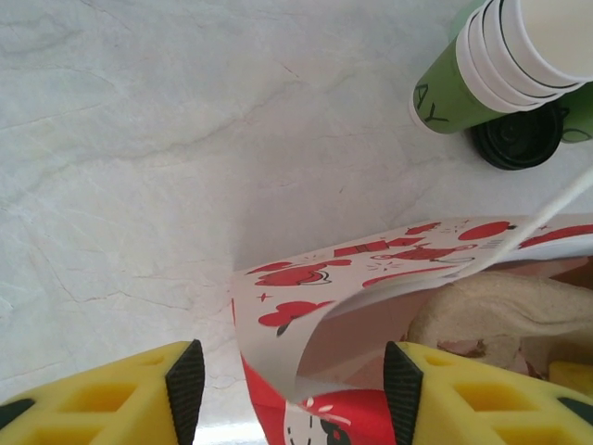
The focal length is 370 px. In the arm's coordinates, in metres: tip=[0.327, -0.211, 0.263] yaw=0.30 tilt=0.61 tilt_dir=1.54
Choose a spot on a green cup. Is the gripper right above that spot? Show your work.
Green cup: pixel (500, 56)
Spot straight below the gripper: (231, 294)
Error right in the image ≈ 0.168 m
Error up in the image ≈ 0.166 m
Image right, in the arm's axes = (cos(yaw), sin(yaw)) = (cos(0.30), sin(0.30)) = (0.955, 0.296)
Image up, in the arm's axes = (-sin(yaw), cos(yaw)) = (-0.296, 0.955)
Move = error right · image right + error up · image up = 0.168 · (0.955, 0.296) + 0.166 · (-0.296, 0.955) = (0.111, 0.208) m
New position = tip + move = (0.327, -0.211) + (0.111, 0.208) = (0.438, -0.003) m
Distance to move = √(0.111² + 0.208²) = 0.236 m
Lined up (within 0.02 m)? 0.236 ≥ 0.02, so no
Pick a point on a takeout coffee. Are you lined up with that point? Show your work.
Takeout coffee: pixel (454, 93)
Spot straight below the gripper: (231, 294)
Error right in the image ≈ 0.175 m
Error up in the image ≈ 0.168 m
Image right, in the arm's axes = (cos(yaw), sin(yaw)) = (cos(0.30), sin(0.30)) = (0.955, 0.296)
Image up, in the arm's axes = (-sin(yaw), cos(yaw)) = (-0.296, 0.955)
Move = error right · image right + error up · image up = 0.175 · (0.955, 0.296) + 0.168 · (-0.296, 0.955) = (0.117, 0.212) m
New position = tip + move = (0.327, -0.211) + (0.117, 0.212) = (0.444, 0.001) m
Distance to move = √(0.117² + 0.212²) = 0.242 m
Lined up (within 0.02 m)? 0.242 ≥ 0.02, so no
